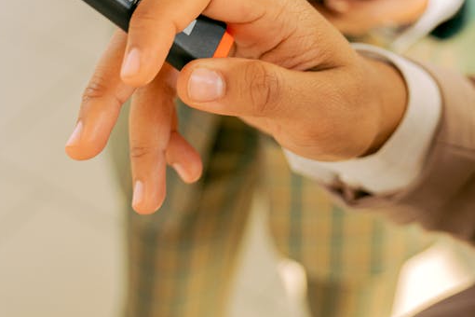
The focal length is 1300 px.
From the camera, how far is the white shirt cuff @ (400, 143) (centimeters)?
The depth of the white shirt cuff @ (400, 143) is 64.6 centimeters.

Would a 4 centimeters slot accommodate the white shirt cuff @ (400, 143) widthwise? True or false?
false

